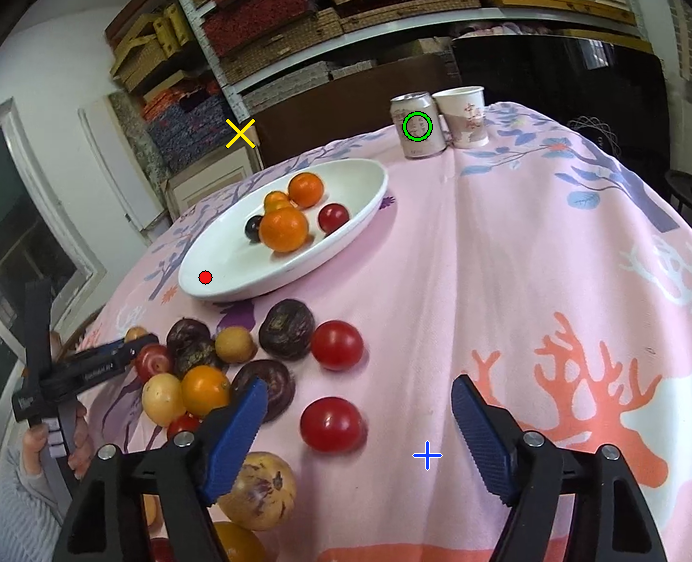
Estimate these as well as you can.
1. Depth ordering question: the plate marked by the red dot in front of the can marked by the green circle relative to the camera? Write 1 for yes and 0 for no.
1
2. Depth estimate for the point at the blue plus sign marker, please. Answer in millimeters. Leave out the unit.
111
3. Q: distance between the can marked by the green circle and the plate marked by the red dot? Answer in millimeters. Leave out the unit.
322
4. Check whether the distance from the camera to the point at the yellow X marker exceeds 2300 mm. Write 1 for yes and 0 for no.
0
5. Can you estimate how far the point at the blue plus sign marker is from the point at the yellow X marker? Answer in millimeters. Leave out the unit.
1325
